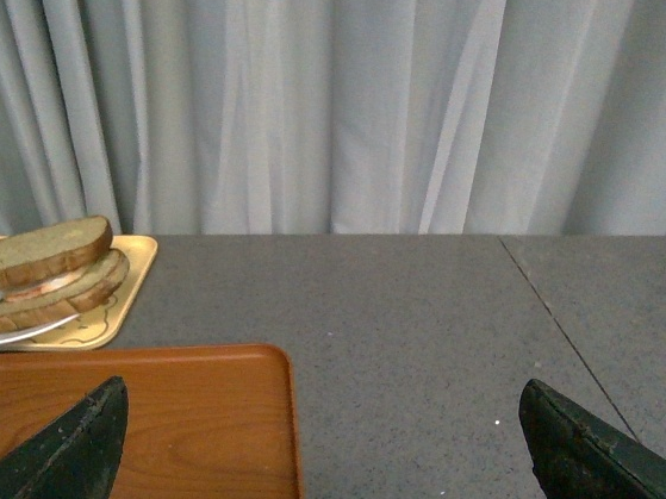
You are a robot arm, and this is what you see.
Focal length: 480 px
* **fingertip-to-brown tray near [209, 487] distance:** 28.5 centimeters
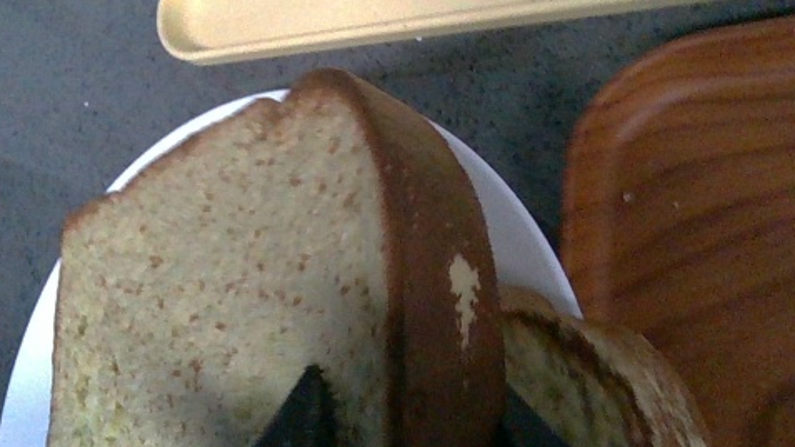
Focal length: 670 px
* **fingertip-to-brown tray near [724, 197] distance:** 10.0 centimeters
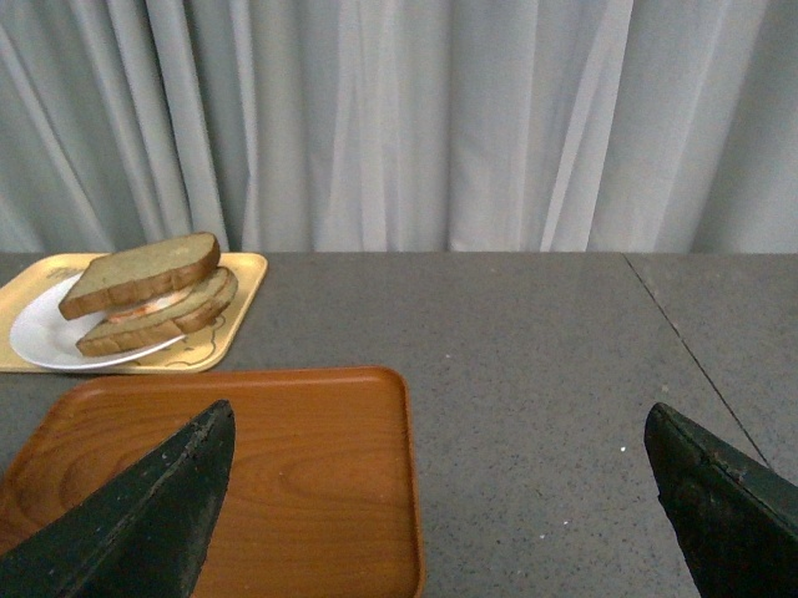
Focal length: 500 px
* **fingertip-to-top slice distance:** 44.8 centimeters
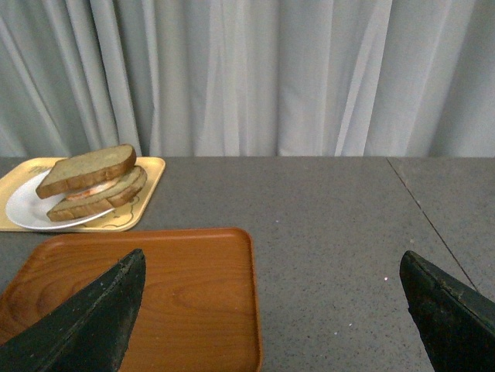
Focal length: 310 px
* **fingertip-to-brown tray near [198, 319] distance:** 28.5 centimeters
